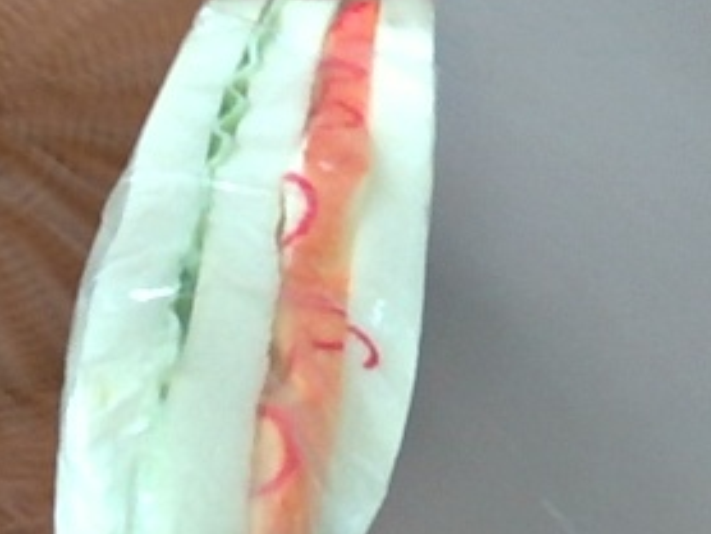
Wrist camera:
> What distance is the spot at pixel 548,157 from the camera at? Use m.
Approximately 0.33 m.
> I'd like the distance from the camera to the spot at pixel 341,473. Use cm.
It's 13 cm away.
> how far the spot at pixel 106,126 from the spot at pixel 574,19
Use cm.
15 cm or so.
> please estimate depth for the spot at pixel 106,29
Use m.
Somewhere near 0.30 m.
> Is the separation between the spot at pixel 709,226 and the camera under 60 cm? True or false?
True.
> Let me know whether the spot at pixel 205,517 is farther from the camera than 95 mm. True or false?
True.
